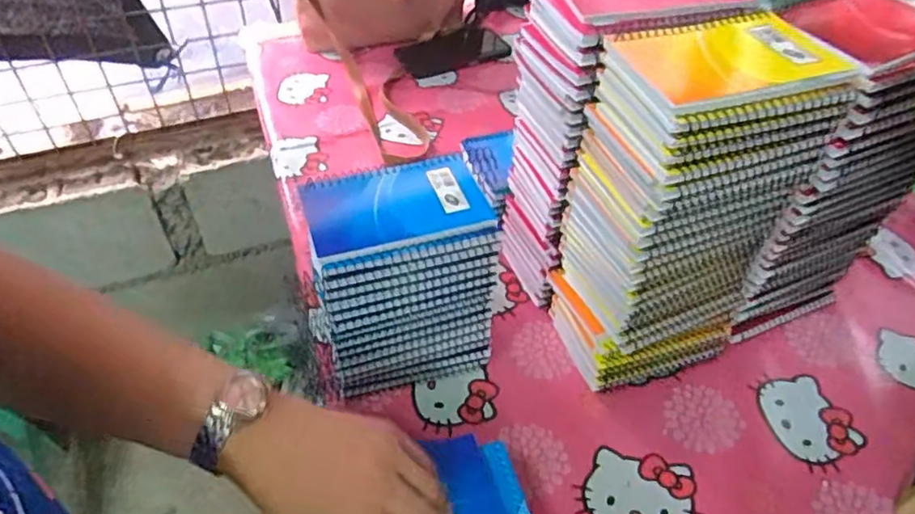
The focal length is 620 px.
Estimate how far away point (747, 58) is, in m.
0.385
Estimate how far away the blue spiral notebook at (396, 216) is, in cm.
46.9
